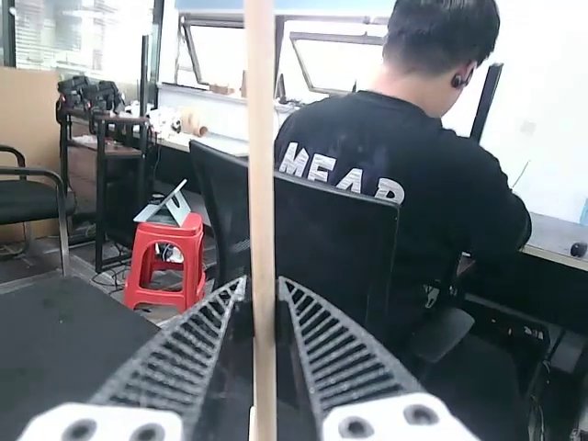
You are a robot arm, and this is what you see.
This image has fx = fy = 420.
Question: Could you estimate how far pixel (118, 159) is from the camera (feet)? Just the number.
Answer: 7.1

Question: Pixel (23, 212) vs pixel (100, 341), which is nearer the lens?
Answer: pixel (100, 341)

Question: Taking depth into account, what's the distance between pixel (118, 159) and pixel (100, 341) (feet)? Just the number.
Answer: 5.9

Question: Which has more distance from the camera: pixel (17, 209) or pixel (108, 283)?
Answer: pixel (108, 283)

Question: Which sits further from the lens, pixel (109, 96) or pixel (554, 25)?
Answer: pixel (109, 96)

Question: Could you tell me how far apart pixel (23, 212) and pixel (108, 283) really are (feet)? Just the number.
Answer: 1.7

